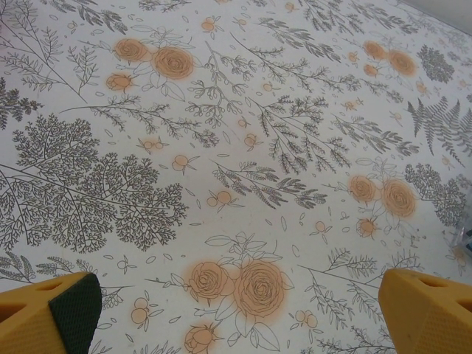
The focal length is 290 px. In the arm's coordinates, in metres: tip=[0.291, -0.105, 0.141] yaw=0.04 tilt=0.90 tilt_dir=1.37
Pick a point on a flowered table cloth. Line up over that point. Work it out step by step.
Flowered table cloth: pixel (234, 158)
Going straight down, the gripper lands at: (189, 298)
Gap right in the image ≈ 0.035 m
Gap up in the image ≈ 0.117 m
Image right, in the arm's axes = (cos(yaw), sin(yaw)) = (cos(0.04), sin(0.04)) = (0.999, 0.040)
Image up, in the arm's axes = (-sin(yaw), cos(yaw)) = (-0.040, 0.999)
Move = gap right × image right + gap up × image up = 0.035 × (0.999, 0.040) + 0.117 × (-0.040, 0.999) = (0.030, 0.118) m
Goal = tip + move = (0.291, -0.105) + (0.030, 0.118) = (0.321, 0.013) m
Distance to move = √(0.030² + 0.118²) = 0.122 m
Already lined up (within 0.02 m)? 0.122 ≥ 0.02, so no
